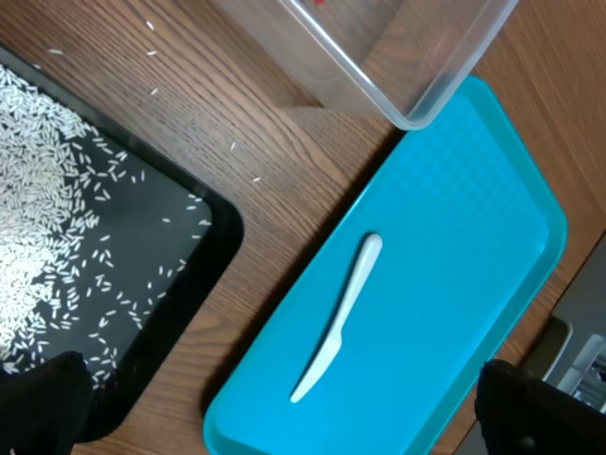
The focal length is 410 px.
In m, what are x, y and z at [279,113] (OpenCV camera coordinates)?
(-0.018, -0.086, 0.309)

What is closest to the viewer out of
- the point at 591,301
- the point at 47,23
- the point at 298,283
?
the point at 47,23

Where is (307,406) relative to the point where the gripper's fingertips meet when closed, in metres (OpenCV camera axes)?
(0.009, 0.140, 0.304)

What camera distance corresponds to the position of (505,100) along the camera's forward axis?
424 mm

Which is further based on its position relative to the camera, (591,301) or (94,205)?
(591,301)

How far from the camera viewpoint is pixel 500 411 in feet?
0.287

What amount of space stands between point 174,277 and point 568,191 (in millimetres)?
486

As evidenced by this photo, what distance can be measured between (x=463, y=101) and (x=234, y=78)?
0.225 meters

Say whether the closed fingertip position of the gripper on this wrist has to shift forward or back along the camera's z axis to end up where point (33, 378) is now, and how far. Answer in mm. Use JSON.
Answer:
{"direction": "back", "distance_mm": 22}

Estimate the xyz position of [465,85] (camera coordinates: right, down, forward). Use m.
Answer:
(0.147, -0.129, 0.378)

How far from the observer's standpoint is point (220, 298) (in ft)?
1.068

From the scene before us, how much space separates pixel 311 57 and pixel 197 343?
0.750 ft

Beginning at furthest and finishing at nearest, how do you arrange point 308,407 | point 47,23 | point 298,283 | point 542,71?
point 542,71 → point 308,407 → point 298,283 → point 47,23

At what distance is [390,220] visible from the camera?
387 millimetres

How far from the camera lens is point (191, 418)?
342mm

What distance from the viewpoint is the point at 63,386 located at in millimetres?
82

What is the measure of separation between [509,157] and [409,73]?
16.1 centimetres

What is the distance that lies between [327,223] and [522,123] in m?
0.253

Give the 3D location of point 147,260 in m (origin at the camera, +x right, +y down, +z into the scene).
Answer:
(-0.111, 0.024, 0.287)

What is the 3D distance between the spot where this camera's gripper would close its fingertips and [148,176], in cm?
21.5

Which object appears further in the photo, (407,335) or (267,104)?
(407,335)

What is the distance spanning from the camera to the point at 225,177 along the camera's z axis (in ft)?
0.988

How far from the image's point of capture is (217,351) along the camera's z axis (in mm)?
337

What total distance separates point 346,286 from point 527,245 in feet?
0.848

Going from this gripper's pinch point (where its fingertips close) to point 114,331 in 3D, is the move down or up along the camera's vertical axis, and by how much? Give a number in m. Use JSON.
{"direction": "down", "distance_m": 0.041}

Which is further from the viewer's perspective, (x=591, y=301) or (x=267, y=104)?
(x=591, y=301)

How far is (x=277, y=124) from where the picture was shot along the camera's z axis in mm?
311
